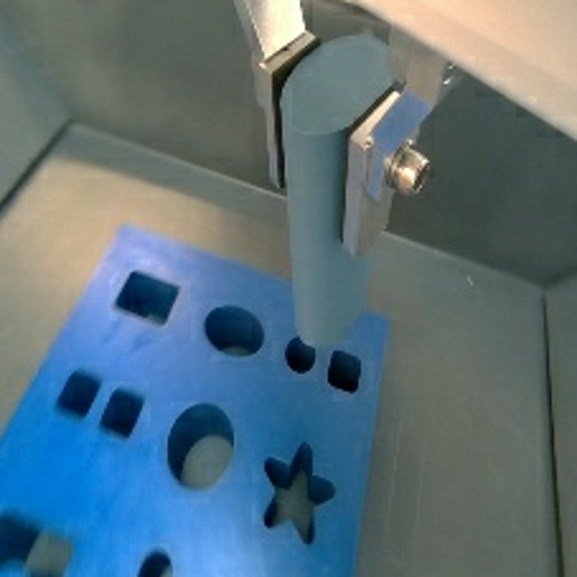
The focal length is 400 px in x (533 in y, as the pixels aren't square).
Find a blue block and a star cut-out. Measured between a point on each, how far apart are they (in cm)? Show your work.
Blue block: at (171, 352), depth ≈ 28.4 cm
Star cut-out: at (298, 491), depth ≈ 28.6 cm
Difference in the image plane ≈ 11.9 cm
Depth difference = 28.6 - 28.4 = 0.2 cm
Distance = √(difference in the image plane² + depth difference²) = √(11.9² + 0.2²) = 11.9 cm
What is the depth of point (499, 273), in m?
0.399
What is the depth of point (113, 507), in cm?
23.6
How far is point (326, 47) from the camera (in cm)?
13.1
